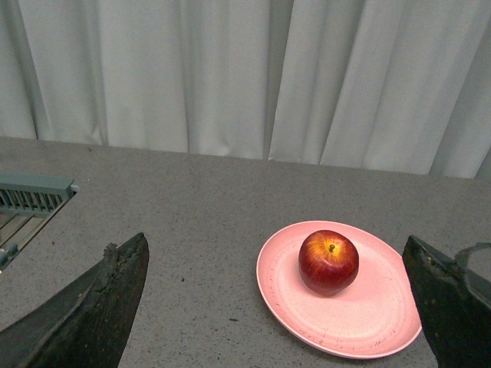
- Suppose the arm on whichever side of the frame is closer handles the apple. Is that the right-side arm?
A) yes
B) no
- A
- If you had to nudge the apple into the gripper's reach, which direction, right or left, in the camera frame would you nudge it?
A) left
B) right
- A
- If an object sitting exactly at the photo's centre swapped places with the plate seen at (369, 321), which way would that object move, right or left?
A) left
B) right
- B
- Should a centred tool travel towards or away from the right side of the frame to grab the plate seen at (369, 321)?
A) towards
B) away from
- A
